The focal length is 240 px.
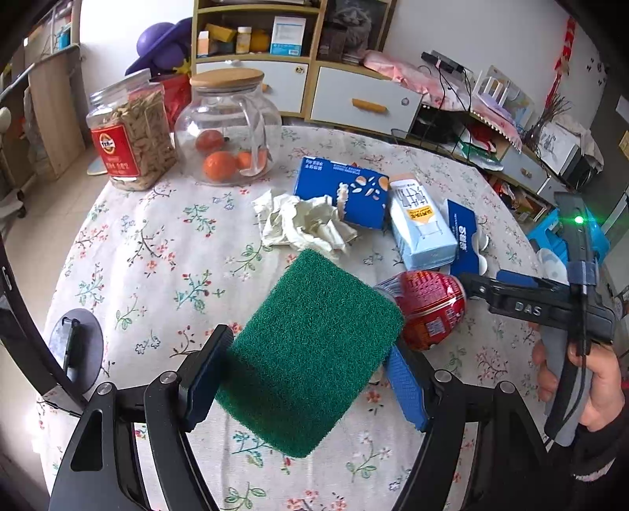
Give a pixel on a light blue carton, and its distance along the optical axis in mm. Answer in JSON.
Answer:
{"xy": [421, 224], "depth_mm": 205}

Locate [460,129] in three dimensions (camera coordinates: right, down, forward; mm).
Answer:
(673, -593, 779)

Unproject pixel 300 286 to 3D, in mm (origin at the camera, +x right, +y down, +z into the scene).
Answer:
(-3, 9, 98)

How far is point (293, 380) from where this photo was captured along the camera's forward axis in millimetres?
86

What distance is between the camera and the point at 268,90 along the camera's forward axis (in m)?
0.613

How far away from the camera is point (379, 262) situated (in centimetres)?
22.6

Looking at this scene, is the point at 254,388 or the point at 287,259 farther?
the point at 287,259

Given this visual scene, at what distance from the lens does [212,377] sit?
0.258 feet

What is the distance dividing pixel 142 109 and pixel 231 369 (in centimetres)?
28.5

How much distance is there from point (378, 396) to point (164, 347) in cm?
16.2

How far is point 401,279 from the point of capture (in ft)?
0.551

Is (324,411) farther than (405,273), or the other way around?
(405,273)

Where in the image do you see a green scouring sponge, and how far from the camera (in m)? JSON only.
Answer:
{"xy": [311, 349], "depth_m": 0.090}

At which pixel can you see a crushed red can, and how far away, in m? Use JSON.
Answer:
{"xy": [428, 306], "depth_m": 0.154}

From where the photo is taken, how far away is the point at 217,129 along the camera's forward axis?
0.671ft

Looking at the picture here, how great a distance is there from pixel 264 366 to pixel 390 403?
0.391 feet

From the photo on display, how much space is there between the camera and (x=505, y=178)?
85.1cm

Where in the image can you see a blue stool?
(550, 236)

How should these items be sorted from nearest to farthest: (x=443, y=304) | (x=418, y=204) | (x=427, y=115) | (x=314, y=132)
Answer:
(x=443, y=304), (x=418, y=204), (x=314, y=132), (x=427, y=115)

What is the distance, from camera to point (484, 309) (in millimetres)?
220

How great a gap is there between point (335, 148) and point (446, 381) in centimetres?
35.6
